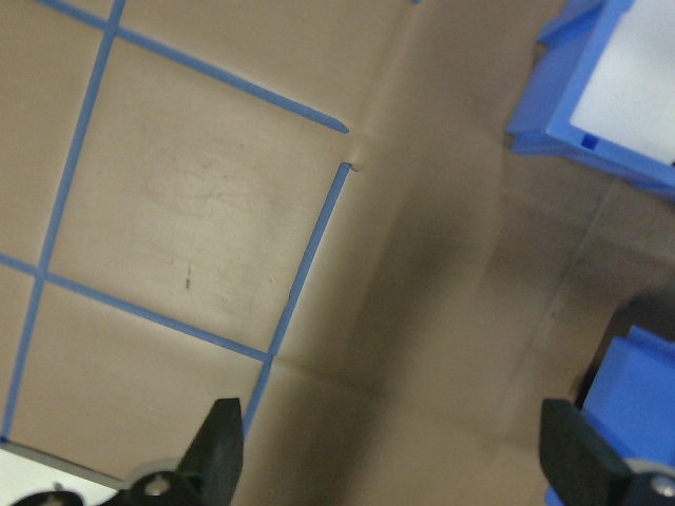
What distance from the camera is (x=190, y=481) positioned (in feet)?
0.349

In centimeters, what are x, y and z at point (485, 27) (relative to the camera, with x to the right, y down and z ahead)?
(12.7, -20.0, 43.1)

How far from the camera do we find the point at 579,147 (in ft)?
1.027

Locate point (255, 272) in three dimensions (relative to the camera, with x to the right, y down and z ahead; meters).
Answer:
(-0.084, 0.019, 0.477)

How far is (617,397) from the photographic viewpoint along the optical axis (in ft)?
1.323

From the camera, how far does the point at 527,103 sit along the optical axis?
41.4 cm

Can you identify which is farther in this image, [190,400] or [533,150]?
[190,400]

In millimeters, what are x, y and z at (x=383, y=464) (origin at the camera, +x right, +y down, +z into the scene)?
(43, 222, 512)

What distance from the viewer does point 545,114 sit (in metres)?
0.336

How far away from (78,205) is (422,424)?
405 millimetres

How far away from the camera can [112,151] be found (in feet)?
1.505

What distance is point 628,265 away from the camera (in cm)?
46.7

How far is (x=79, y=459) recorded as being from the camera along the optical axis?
519 mm

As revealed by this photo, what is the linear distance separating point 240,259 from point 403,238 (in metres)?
0.159

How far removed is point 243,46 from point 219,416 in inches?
15.31

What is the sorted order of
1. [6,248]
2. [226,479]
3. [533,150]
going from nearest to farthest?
1. [226,479]
2. [533,150]
3. [6,248]

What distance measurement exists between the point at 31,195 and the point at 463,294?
42.8cm

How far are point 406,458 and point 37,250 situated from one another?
427 millimetres

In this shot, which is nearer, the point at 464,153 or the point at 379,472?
the point at 464,153

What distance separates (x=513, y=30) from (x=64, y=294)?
493mm

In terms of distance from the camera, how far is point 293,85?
1.457ft

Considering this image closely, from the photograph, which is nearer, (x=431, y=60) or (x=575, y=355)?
(x=431, y=60)

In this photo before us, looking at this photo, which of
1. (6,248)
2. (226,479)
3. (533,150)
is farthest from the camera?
(6,248)
